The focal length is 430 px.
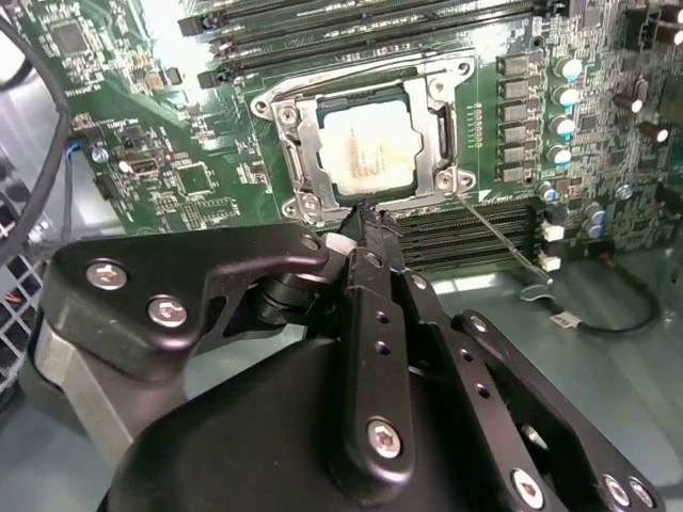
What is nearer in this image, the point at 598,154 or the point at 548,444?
the point at 548,444

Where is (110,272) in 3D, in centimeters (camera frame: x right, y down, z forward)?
(-3.8, 0.3, 7.0)

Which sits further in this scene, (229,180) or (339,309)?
(229,180)

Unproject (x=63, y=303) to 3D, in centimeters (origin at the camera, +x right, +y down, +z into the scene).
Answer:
(-4.2, 0.8, 6.4)

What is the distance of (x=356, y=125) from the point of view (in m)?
0.196

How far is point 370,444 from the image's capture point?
0.198ft

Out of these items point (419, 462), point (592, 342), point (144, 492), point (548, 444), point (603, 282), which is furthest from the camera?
point (603, 282)

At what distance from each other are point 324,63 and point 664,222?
0.661 feet

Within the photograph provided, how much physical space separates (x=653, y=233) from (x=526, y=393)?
7.74 inches

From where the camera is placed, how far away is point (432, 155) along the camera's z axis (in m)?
0.204

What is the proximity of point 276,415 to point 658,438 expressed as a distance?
170 mm

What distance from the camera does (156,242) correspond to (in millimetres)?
82

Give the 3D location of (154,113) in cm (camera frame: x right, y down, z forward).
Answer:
(-8.9, -6.7, 20.1)

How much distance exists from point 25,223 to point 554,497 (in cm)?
20.3

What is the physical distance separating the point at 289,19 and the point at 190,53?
0.155 ft

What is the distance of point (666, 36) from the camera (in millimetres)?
170

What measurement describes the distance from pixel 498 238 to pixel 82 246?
212 mm

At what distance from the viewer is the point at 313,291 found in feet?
0.360

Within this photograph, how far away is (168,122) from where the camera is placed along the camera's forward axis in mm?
204

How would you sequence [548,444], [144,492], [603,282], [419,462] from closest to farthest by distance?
[144,492], [419,462], [548,444], [603,282]

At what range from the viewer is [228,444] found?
0.058 metres

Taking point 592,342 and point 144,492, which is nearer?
point 144,492

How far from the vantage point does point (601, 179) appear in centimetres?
21.8
